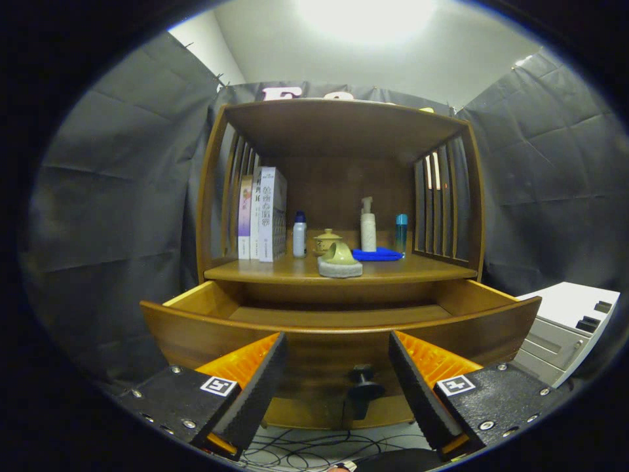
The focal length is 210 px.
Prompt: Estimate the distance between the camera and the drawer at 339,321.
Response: about 39.7 cm

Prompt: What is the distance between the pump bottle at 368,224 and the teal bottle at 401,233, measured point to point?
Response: about 10.6 cm

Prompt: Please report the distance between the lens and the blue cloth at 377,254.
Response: about 53.2 cm

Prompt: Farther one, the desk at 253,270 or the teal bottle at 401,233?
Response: the teal bottle

